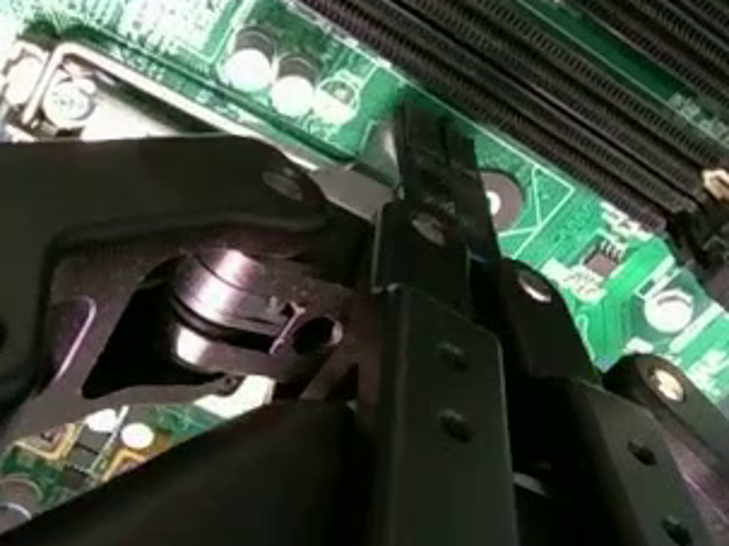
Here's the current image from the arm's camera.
Need the farther of pixel (585, 90) and pixel (275, 465) from the camera. -> pixel (585, 90)
in the picture how much farther away pixel (448, 143) is than pixel (261, 215)
In meters, please. Round it. -> 0.04 m
Distance of pixel (585, 90) relative to pixel (99, 212) (meters)? Round it. -> 0.08 m
Find the depth of pixel (212, 66). In meters, please. Round it. -> 0.15 m
Estimate the distance from the camera to pixel (713, 104). In meters, please. Round it. -> 0.14 m
How far is pixel (99, 212) from me, looking through this camera (meters)? Round it. -> 0.10 m
Using depth, how far is pixel (448, 143) from pixel (212, 66) (meters)? Round it. -> 0.04 m
Quick check: how far is pixel (275, 465) from pixel (713, 104) (meters)? Round it. -> 0.09 m
